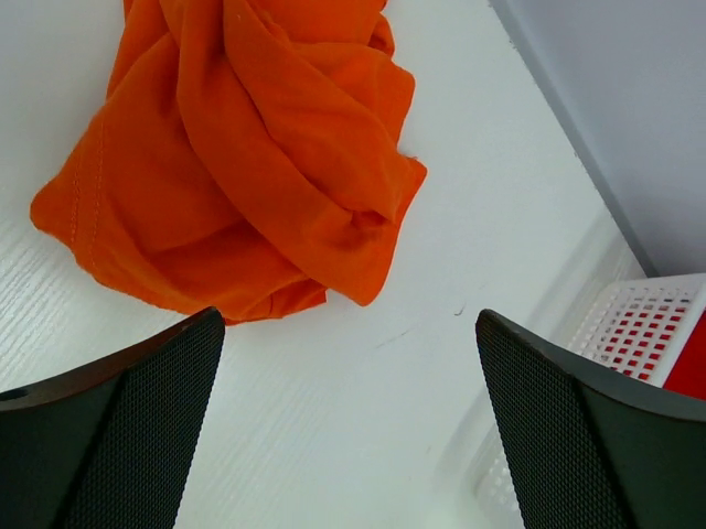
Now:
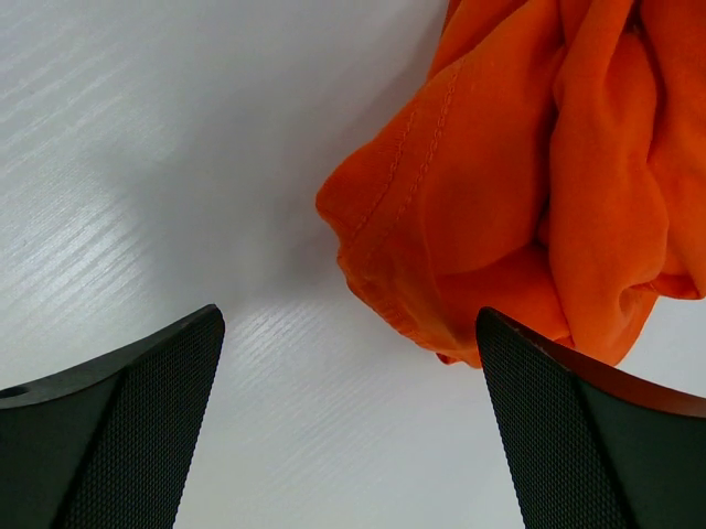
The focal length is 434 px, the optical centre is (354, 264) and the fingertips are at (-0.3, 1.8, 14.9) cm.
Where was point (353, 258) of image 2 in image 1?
[80, 256]
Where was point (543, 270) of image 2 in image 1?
[251, 231]
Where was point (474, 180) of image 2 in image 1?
[147, 178]
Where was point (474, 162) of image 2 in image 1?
[140, 166]
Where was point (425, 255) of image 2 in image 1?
[127, 240]
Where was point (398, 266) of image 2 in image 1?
[115, 254]
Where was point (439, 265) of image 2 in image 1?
[151, 244]
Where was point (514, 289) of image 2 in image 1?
[234, 251]
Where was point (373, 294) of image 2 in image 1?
[115, 282]
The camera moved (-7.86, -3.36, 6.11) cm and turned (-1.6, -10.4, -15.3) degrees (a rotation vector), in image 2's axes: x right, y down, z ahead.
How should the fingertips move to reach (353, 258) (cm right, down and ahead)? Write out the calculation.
In image 1: (80, 256)
Lens distortion: small
With the camera's turn undone = (80, 256) rotated by (1.6, 10.4, 15.3) degrees = (190, 189)
Parallax in x = 190 - 353 = -163 px
Pixels from centre = 190 - 354 = -164 px
Depth = (focal length · move right - pixels from centre · move ahead) / parallax = (434 · (-7.86) - (-164) · 6.11) / (-163) = (-3411.24 - (-1002.04)) / (-163) = -2409.2 / (-163) = 14.8 cm
Right of the camera = (x - centre x) · depth / focal length = (353 - 354) · 14.8 / 434 = 0.0 cm
Down from the camera = (y - centre y) · depth / focal length = (258 - 264) · 14.8 / 434 = -0.2 cm
From the fingertips = (right, down, depth) - fingertips = (0.0, -0.2, 14.8) - (-0.3, 1.8, 14.9) = (0.3, -2.0, -0.1) cm
Would the fingertips close on that exact spot? maybe
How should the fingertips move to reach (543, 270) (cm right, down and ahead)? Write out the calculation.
In image 1: (251, 231)
Lens distortion: small
With the camera's turn undone = (251, 231) rotated by (1.6, 10.4, 15.3) degrees = (344, 205)
Parallax in x = 344 - 543 = -199 px
Pixels from centre = 344 - 354 = -10 px
Depth = (focal length · move right - pixels from centre · move ahead) / parallax = (434 · (-7.86) - (-10) · 6.11) / (-199) = (-3411.24 - (-61.1)) / (-199) = -3350.14 / (-199) = 16.8 cm
Right of the camera = (x - centre x) · depth / focal length = (543 - 354) · 16.8 / 434 = 7.3 cm
Down from the camera = (y - centre y) · depth / focal length = (270 - 264) · 16.8 / 434 = 0.2 cm
From the fingertips = (right, down, depth) - fingertips = (7.3, 0.2, 16.8) - (-0.3, 1.8, 14.9) = (7.6, -1.6, 1.9) cm
Would the fingertips close on that exact spot? no
